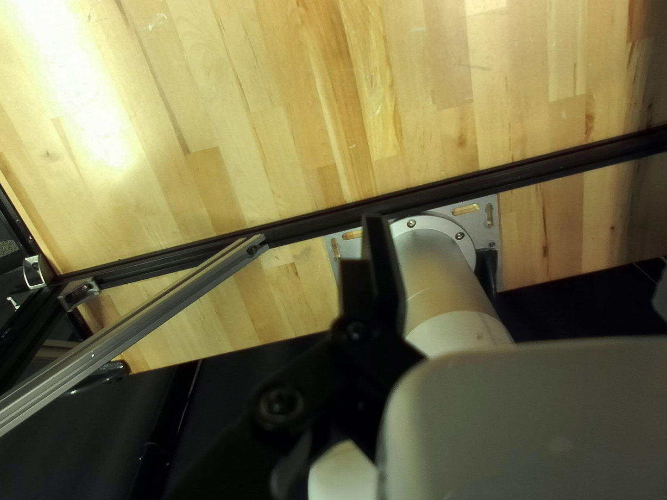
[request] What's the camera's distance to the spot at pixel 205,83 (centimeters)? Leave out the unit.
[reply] 44.1
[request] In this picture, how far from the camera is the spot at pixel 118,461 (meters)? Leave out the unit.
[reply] 0.755
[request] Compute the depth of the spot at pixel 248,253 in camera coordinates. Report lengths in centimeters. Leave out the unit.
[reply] 49.2
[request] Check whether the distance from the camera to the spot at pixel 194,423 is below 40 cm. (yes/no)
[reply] no
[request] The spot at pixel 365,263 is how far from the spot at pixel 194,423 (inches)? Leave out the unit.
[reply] 32.1
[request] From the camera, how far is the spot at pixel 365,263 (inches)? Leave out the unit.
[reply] 5.2
